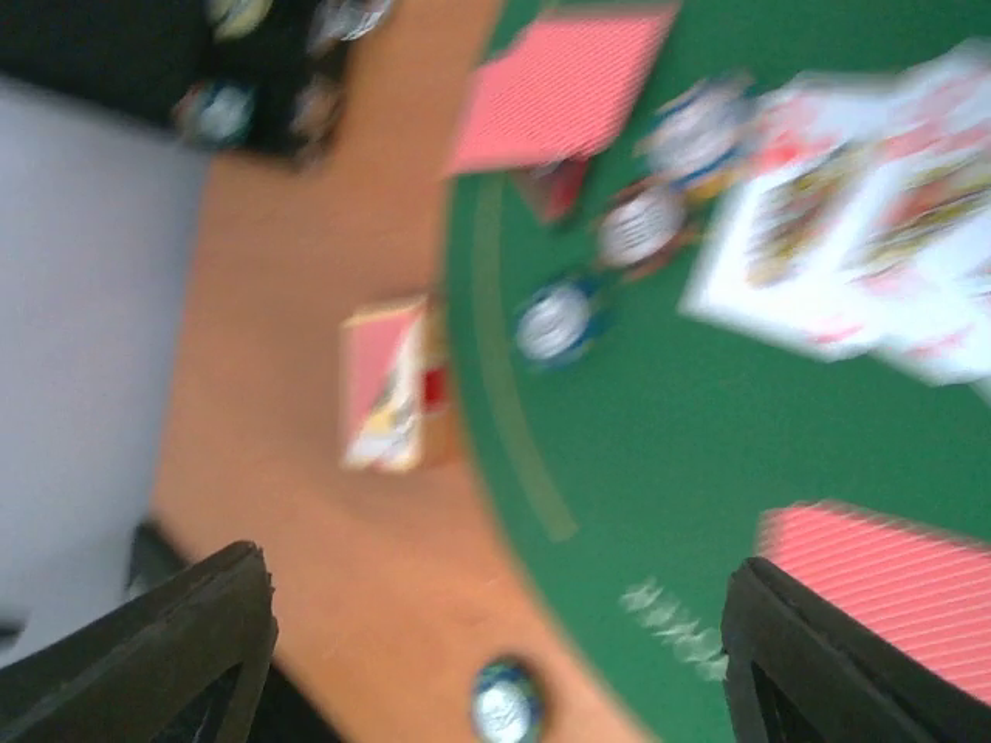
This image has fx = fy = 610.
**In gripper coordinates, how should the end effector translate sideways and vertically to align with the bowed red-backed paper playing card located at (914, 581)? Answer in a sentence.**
It's 5.1 inches to the right and 2.8 inches down.

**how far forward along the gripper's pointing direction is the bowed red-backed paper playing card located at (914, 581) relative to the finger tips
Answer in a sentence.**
It's 2.9 inches.

